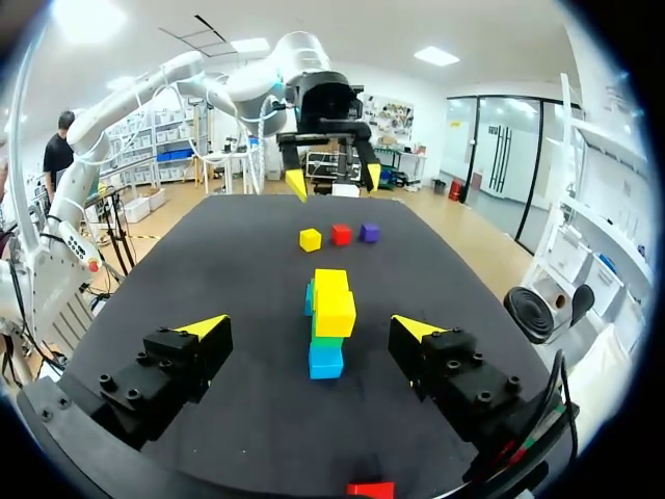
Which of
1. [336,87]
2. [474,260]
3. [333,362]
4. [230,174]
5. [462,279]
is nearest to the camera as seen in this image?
[333,362]

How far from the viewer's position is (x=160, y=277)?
0.987 ft

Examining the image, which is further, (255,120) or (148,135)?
(148,135)

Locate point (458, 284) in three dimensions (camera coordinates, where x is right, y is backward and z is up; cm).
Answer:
(25.8, -34.0, -7.7)

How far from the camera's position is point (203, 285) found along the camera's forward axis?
0.990 ft

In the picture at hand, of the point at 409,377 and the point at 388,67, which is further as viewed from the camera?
the point at 388,67

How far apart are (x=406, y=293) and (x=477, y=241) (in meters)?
2.71

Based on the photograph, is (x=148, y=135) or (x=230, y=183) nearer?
(x=230, y=183)

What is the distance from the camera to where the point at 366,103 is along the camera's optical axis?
3.80 meters

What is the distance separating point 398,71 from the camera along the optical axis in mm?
3368

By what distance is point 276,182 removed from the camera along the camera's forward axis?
3891 mm

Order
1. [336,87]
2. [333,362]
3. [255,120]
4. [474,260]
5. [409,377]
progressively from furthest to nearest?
[474,260] → [255,120] → [336,87] → [333,362] → [409,377]

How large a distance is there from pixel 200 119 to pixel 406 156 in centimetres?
430.2

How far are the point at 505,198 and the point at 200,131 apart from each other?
577.4cm

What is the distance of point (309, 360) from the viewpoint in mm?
213

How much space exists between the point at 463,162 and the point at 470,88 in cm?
168.2

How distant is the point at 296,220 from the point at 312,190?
3.04 m

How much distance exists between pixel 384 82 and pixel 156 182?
518.6cm

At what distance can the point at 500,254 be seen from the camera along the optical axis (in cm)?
202.2

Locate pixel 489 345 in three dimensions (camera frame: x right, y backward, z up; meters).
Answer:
(0.242, -0.213, -0.146)

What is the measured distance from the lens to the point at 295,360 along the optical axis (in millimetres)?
212

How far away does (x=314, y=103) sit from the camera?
0.791 ft

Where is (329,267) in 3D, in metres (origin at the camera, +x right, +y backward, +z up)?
(0.019, -0.372, -0.043)
